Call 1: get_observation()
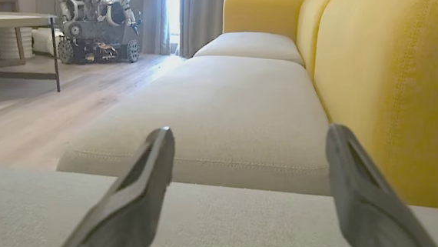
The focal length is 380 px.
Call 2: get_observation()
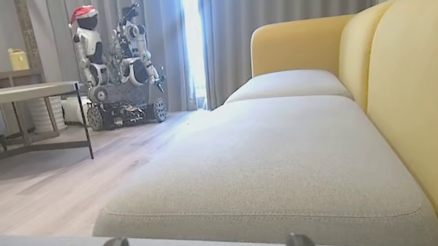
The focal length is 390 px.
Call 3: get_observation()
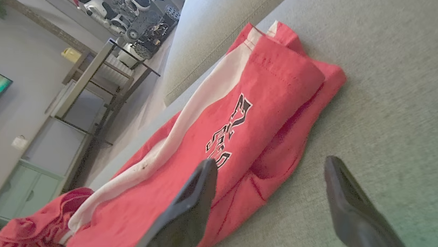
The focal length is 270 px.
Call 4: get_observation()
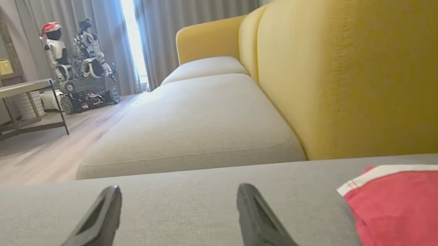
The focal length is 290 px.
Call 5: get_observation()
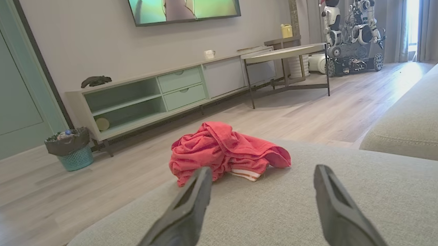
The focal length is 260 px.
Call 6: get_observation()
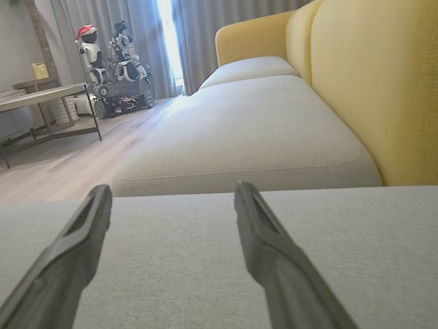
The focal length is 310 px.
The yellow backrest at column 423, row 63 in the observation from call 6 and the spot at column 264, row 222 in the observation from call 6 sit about 51 cm from each other.
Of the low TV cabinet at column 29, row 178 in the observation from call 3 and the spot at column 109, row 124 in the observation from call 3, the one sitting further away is the spot at column 109, row 124 in the observation from call 3.
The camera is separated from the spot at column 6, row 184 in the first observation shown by 51 cm.
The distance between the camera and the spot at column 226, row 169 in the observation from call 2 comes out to 70 cm.
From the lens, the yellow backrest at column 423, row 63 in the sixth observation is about 49 cm away.
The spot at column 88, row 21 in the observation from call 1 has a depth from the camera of 346 cm.
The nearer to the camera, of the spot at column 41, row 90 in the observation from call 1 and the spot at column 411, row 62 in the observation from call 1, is the spot at column 411, row 62 in the observation from call 1.
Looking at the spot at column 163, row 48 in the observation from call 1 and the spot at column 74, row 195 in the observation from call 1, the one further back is the spot at column 163, row 48 in the observation from call 1.
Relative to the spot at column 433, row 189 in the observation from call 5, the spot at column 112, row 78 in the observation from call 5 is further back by 201 cm.
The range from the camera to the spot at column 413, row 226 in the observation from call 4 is 23 cm.
